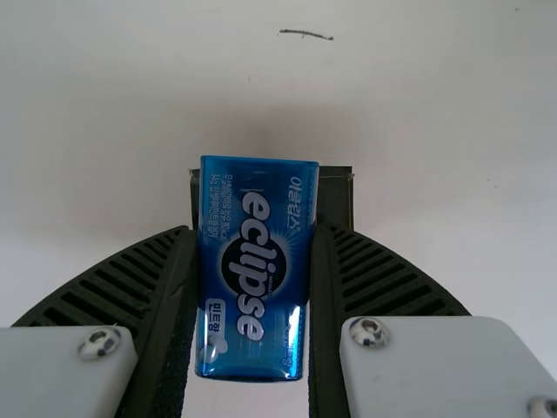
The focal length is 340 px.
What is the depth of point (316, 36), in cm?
14.5
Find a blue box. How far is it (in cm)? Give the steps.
Position in the image: (258, 202)
Edges: (247, 380), (260, 159)
Apparent size = √((260 − 247)² + (380 − 159)²) = 221 px
Physical size ≈ 7.4 cm
Depth = focal length × physical size ÷ apparent size = 340 × 7.4 ÷ 221 = 11.4 cm
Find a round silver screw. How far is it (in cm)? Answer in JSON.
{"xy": [368, 331], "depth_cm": 6.6}
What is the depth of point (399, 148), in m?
0.154
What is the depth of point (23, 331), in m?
0.067
